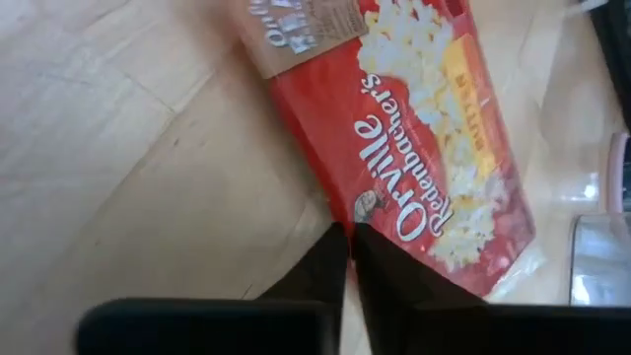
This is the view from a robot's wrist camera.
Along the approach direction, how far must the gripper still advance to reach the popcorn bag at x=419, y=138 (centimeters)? The gripper's remaining advance to be level with the popcorn bag is 1.3 cm.
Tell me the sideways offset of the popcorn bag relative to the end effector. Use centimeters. The arm's lateral step to align the jaws with the popcorn bag is 2.5 cm to the right.
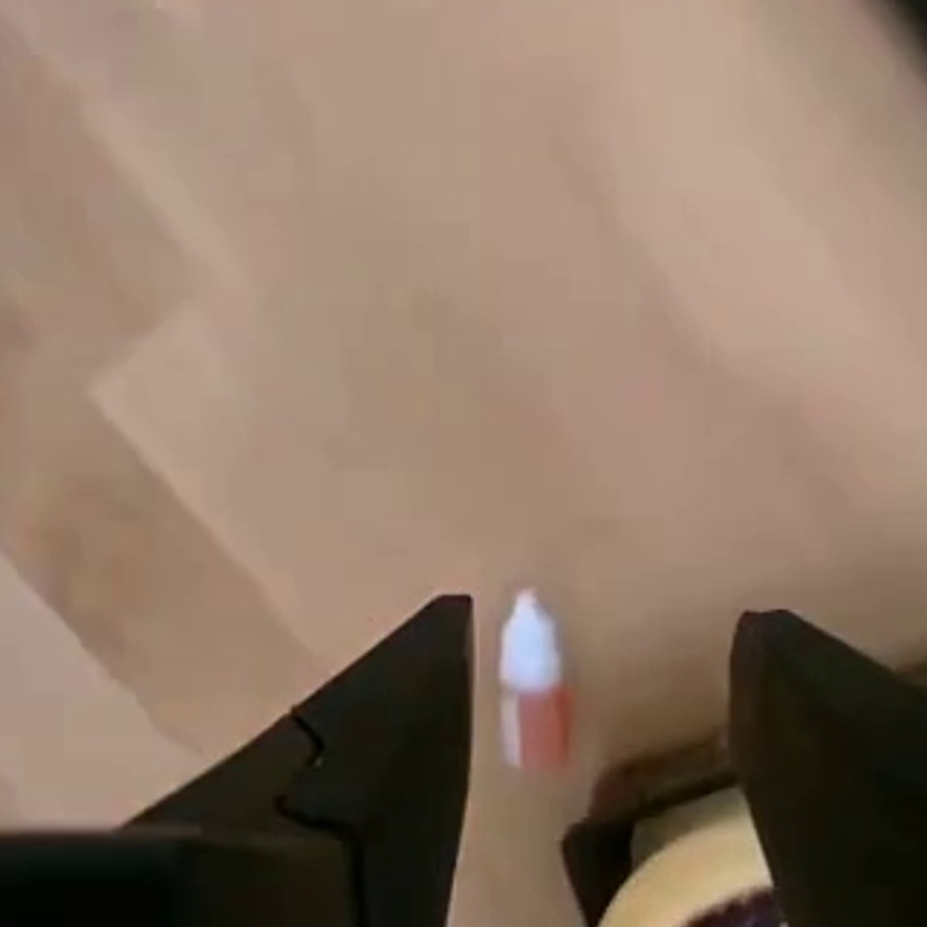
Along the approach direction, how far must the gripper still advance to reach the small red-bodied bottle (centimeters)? The gripper's remaining advance to be level with the small red-bodied bottle is 13.6 cm.
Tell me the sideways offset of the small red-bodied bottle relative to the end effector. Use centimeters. The arm's lateral step to align the jaws with the small red-bodied bottle is 0.9 cm to the left.
